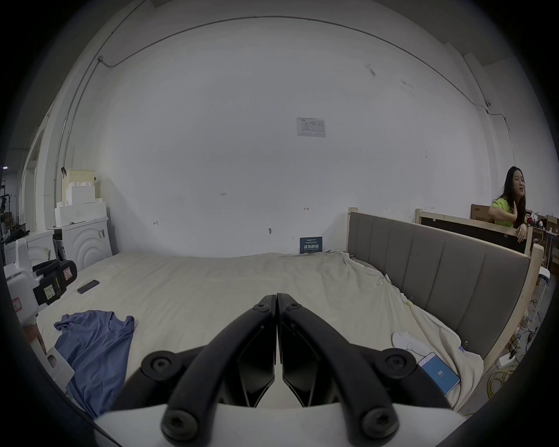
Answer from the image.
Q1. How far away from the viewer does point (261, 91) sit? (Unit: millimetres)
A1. Approximately 1062 millimetres.

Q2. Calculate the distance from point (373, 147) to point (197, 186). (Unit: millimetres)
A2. Approximately 1491 millimetres.

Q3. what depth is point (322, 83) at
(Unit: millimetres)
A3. Approximately 1074 millimetres.

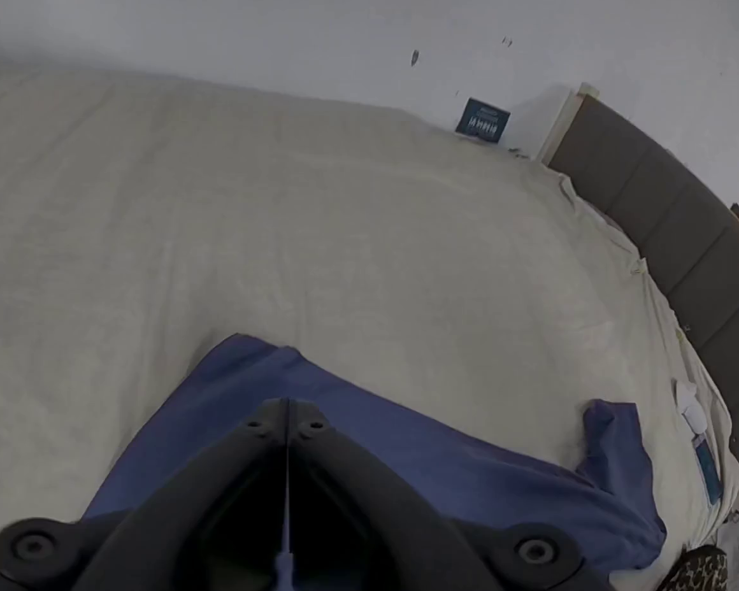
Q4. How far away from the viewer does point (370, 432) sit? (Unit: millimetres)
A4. Approximately 304 millimetres.

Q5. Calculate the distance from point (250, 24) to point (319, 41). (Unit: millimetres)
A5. Approximately 192 millimetres.

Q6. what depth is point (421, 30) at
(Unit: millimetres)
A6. Approximately 824 millimetres.

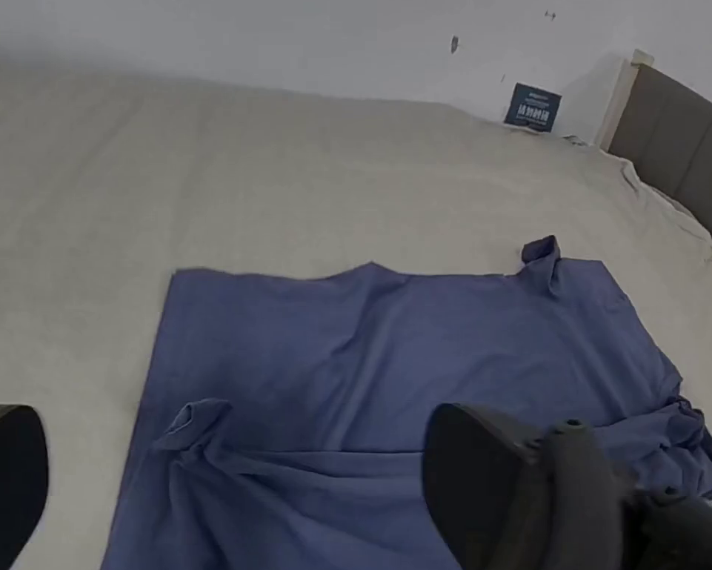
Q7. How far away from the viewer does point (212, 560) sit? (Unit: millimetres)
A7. Approximately 245 millimetres.

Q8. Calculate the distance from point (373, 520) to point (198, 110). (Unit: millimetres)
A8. Approximately 747 millimetres.

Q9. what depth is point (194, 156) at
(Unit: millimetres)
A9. Approximately 589 millimetres.

